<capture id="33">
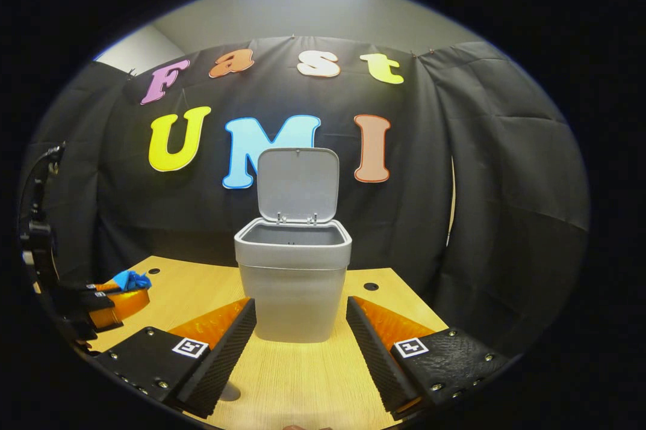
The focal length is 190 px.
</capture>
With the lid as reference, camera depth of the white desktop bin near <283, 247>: closer.
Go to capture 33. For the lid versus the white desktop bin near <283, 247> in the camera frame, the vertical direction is up.
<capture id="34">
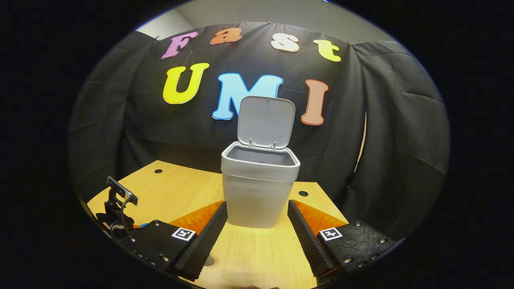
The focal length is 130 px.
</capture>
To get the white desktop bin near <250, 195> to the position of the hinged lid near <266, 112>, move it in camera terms 4.7 centimeters right, 26.4 centimeters up and 10.1 centimeters forward.
